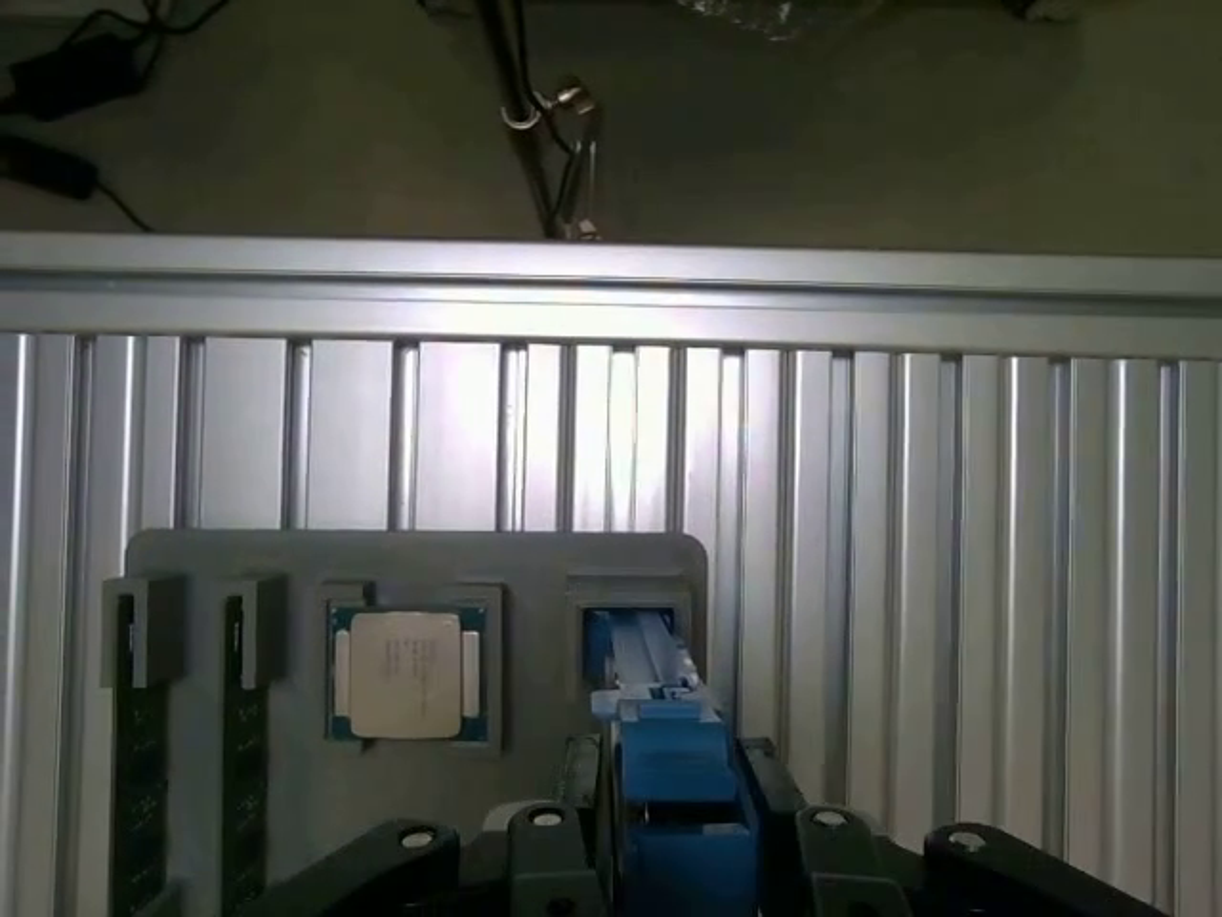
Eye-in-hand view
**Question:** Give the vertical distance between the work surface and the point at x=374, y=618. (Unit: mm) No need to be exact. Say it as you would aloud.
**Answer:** twenty-one millimetres

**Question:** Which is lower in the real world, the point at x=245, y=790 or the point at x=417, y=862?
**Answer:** the point at x=245, y=790

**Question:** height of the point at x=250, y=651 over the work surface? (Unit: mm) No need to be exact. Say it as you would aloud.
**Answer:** thirty-one millimetres

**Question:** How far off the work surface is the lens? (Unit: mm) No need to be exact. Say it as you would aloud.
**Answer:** two hundred sixty-nine millimetres

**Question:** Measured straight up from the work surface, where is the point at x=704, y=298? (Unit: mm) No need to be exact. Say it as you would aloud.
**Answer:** zero millimetres

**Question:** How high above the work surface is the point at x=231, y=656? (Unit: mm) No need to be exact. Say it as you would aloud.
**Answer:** thirty-three millimetres

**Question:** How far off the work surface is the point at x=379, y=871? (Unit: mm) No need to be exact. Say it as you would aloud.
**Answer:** one hundred eighty-five millimetres

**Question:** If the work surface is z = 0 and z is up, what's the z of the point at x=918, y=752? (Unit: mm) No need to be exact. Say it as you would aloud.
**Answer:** zero millimetres

